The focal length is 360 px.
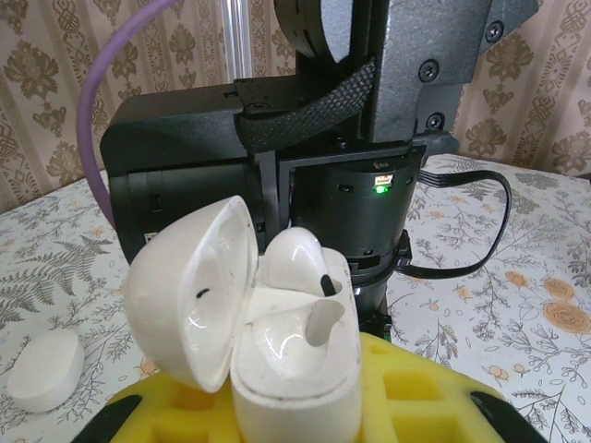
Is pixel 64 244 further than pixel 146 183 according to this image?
Yes

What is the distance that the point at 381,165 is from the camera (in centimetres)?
13.8

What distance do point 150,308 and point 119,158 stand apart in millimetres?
87

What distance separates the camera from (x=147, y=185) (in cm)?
12.3

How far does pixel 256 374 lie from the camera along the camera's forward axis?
0.05 m

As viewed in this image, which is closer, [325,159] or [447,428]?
[447,428]

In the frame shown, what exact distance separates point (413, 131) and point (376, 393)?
88 millimetres

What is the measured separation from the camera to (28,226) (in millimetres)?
450

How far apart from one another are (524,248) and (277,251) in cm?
43.5

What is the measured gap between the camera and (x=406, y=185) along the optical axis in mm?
147

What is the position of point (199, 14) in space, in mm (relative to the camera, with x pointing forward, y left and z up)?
(701, 196, 409)

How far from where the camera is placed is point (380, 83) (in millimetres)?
105

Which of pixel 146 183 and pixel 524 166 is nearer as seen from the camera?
pixel 146 183

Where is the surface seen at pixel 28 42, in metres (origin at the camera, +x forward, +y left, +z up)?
(0.468, 0.355, 0.235)

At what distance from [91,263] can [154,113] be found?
336 millimetres

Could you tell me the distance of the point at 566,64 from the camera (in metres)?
0.55

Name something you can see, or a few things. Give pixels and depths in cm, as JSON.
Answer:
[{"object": "white charging case", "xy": [295, 360], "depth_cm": 5.5}, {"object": "white pebble", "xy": [42, 369], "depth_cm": 25.5}]

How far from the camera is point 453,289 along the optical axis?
0.36 m
